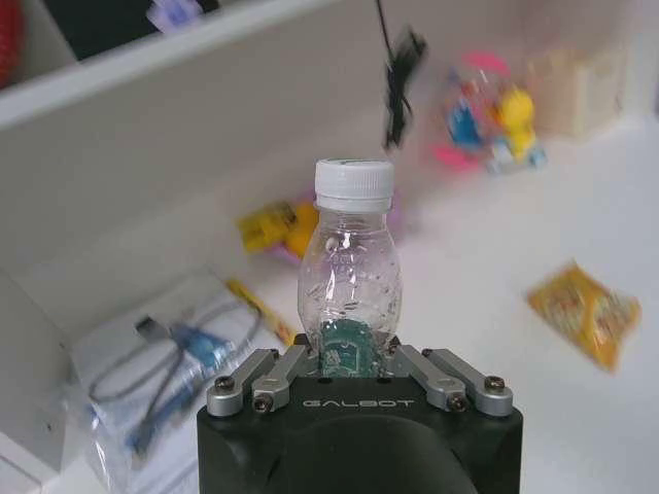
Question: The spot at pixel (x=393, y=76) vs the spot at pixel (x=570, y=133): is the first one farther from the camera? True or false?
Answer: false

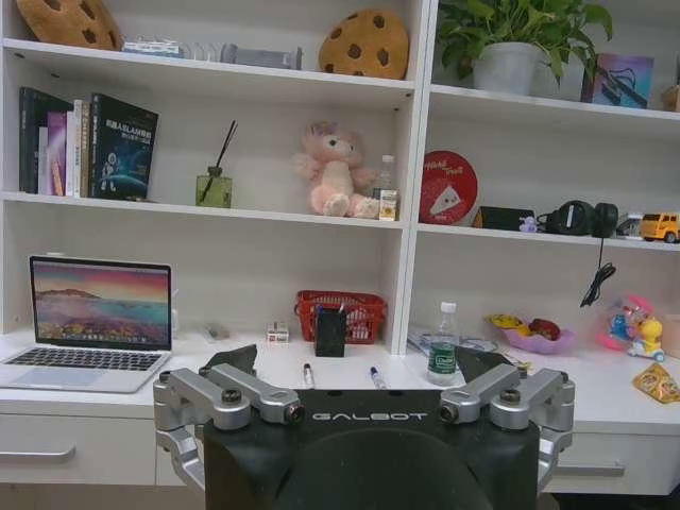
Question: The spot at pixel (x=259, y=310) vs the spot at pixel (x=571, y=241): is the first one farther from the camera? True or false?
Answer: true

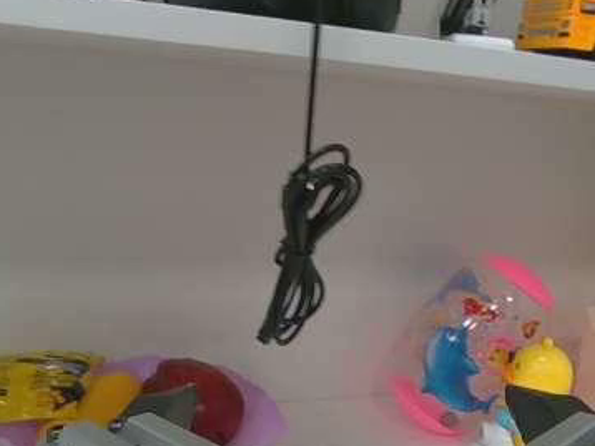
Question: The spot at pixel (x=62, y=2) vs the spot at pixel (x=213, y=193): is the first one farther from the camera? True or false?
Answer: false

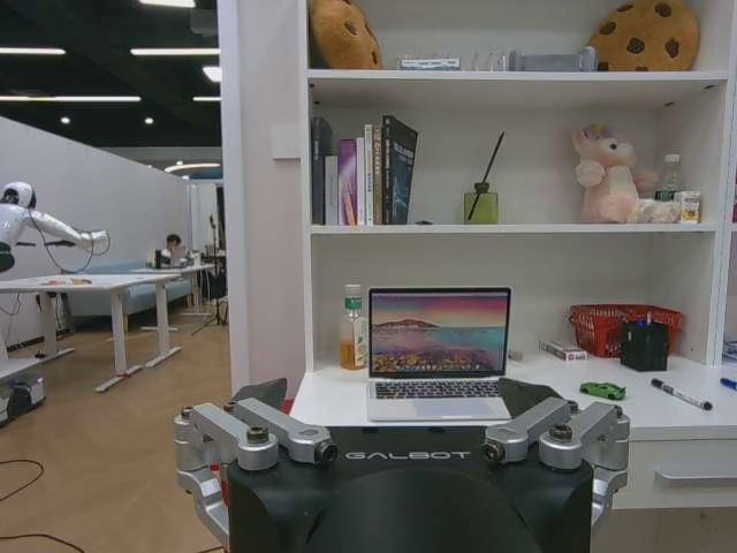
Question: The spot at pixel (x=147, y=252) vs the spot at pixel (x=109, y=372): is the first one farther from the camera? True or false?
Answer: true

